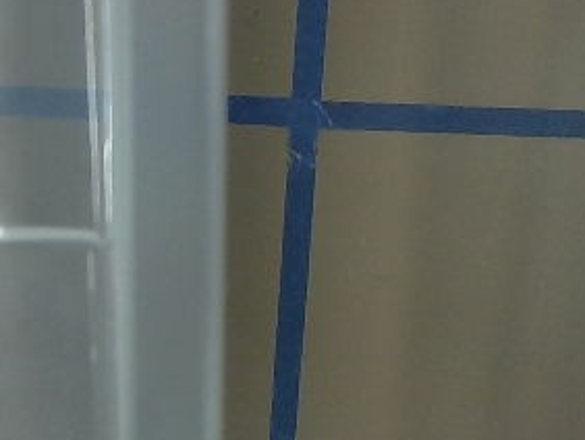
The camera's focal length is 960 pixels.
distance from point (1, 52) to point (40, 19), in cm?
Around 1.7cm, point to point.
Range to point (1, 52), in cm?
It's roughly 30.7cm from the lens.
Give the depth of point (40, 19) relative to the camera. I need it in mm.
Its depth is about 304mm.
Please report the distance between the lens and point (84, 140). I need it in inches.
Roughly 12.6in.
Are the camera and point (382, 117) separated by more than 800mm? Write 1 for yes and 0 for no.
0
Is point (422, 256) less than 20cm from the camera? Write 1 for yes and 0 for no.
0
